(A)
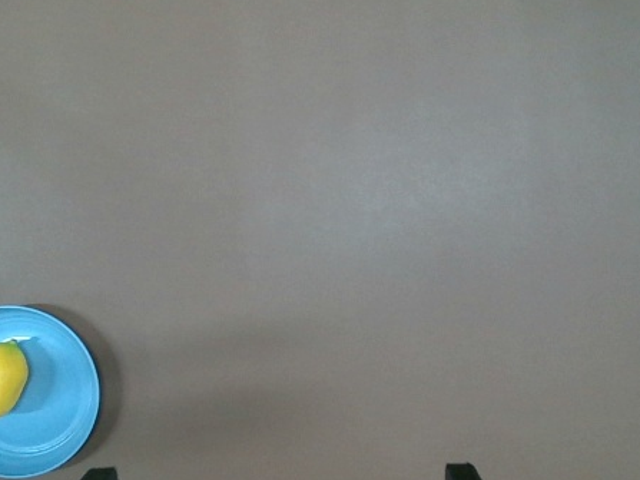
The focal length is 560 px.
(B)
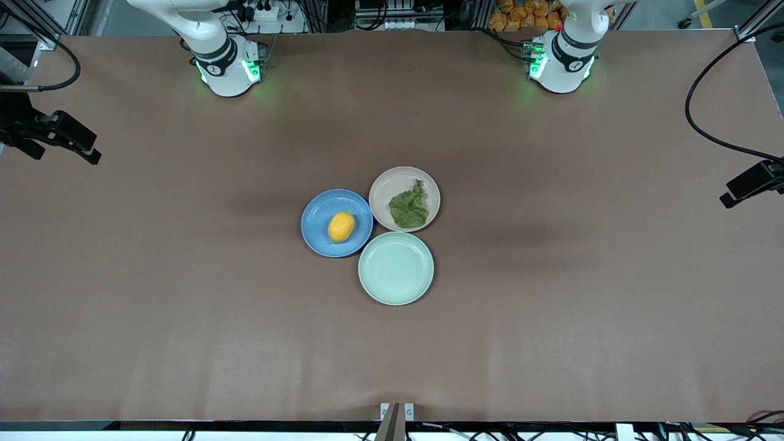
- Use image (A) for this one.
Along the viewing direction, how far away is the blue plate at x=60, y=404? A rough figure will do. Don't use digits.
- Sixty-three centimetres.
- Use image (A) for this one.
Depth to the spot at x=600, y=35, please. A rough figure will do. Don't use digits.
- Sixty-four centimetres.
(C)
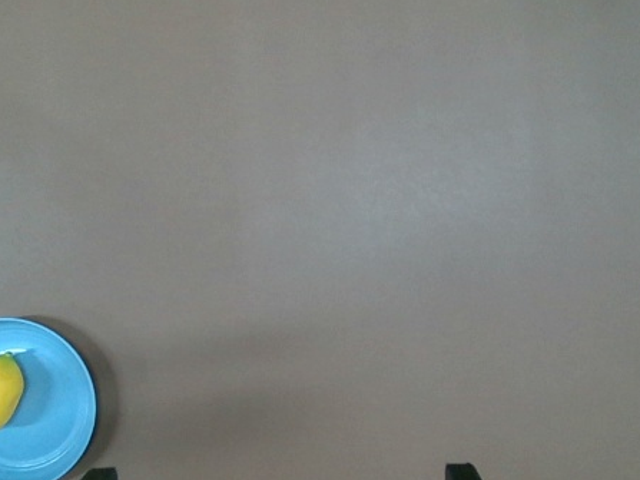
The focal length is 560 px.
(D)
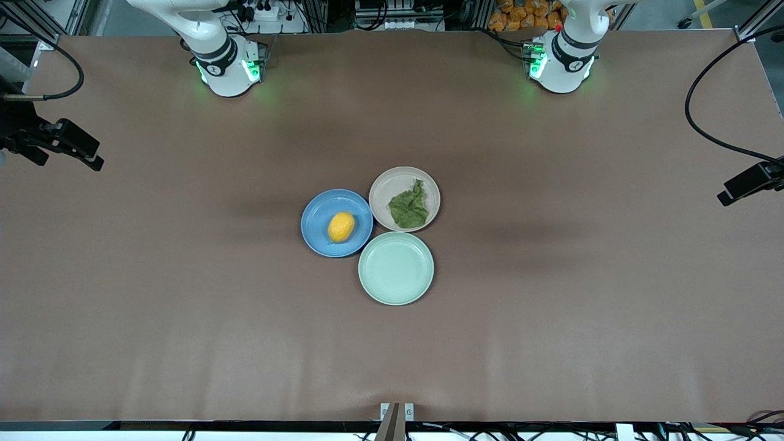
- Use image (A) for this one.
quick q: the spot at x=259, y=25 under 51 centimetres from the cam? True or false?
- False.
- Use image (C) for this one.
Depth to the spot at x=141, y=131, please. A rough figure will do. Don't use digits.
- Sixty-three centimetres.
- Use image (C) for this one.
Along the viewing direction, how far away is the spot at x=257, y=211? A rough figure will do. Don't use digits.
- Sixty-three centimetres.
